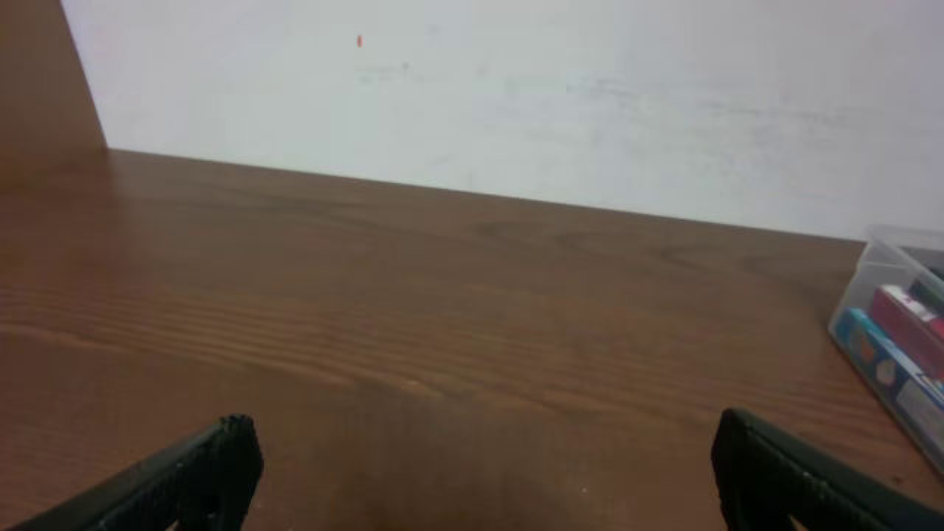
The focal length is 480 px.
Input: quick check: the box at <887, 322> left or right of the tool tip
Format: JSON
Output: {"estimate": "right"}
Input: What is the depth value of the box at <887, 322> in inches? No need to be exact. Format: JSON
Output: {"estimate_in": 15}
